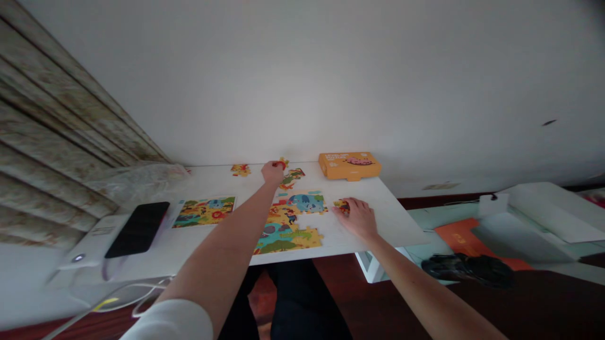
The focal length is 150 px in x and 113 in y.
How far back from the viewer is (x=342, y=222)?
0.43 metres

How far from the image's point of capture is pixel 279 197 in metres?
0.51

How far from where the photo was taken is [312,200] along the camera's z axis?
501 millimetres

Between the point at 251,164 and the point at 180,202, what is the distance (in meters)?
0.30

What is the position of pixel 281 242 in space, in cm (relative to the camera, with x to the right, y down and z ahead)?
(-4.8, 25.4, 38.9)

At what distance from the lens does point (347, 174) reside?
58.0cm

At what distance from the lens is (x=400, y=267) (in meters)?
0.30

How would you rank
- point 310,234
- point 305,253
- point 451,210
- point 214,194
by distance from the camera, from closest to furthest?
point 305,253 < point 310,234 < point 214,194 < point 451,210

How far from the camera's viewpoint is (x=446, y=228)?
0.66 metres

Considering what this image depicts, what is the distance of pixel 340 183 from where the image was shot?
571mm

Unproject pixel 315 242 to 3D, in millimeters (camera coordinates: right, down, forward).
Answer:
(41, 257, 395)

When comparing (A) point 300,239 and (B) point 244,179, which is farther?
(B) point 244,179

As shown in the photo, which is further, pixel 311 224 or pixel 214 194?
pixel 214 194

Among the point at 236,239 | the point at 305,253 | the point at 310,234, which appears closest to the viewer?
the point at 236,239

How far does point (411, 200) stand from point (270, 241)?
128.5 centimetres

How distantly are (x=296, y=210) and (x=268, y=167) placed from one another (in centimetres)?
21.1

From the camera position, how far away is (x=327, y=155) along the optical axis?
625mm

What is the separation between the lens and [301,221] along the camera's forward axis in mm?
443

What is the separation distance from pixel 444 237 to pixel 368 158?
585 mm

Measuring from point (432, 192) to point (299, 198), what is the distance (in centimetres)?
126.6

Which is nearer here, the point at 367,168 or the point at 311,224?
the point at 311,224

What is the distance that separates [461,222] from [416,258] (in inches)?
10.85

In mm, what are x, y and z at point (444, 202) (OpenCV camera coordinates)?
(1266, 375, 1292)
